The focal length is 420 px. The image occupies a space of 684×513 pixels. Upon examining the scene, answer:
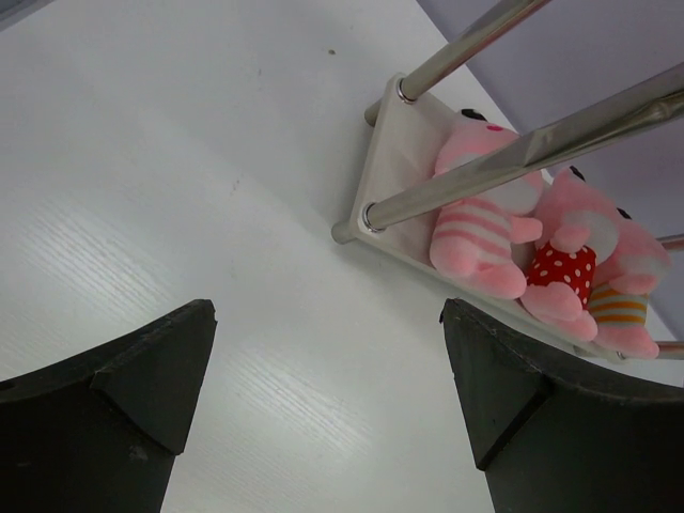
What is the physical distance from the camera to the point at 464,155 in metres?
0.401

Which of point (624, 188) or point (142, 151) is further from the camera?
point (624, 188)

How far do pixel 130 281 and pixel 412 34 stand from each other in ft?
1.585

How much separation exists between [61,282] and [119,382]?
0.287 meters

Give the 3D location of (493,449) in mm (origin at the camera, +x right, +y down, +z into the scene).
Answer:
(37, 47, 104)

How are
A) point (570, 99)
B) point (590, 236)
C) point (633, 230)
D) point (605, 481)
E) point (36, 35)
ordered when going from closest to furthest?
point (605, 481) < point (36, 35) < point (590, 236) < point (633, 230) < point (570, 99)

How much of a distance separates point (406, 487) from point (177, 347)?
41.5cm

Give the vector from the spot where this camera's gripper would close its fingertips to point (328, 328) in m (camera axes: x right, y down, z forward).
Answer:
(-0.011, 0.052, 0.283)

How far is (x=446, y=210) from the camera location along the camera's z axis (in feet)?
1.346

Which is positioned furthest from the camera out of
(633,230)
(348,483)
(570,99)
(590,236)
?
(570,99)

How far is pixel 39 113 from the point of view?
12.92 inches

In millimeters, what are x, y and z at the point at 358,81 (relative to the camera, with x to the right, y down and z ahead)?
(16, -220, 507)

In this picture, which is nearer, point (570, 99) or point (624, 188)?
point (570, 99)

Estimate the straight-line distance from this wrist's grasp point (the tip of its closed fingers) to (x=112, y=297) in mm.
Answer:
260

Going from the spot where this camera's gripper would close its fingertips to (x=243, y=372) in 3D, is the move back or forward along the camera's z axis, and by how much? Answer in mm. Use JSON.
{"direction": "forward", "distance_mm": 230}

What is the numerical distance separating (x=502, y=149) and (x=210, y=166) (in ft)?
0.857

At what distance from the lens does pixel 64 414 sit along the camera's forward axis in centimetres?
7.1

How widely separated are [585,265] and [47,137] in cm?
53.2

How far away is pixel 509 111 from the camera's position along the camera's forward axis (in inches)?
25.45

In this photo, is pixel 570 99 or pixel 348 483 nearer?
pixel 348 483

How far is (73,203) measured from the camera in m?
0.331

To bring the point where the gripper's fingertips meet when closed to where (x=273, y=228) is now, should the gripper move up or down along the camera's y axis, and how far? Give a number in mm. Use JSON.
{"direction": "up", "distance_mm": 51}

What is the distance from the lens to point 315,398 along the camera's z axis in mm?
413

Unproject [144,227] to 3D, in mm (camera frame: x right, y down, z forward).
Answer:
(-171, -30, 356)

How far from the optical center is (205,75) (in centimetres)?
40.6

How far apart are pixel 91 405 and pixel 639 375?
904 millimetres

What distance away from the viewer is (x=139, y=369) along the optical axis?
9.6cm
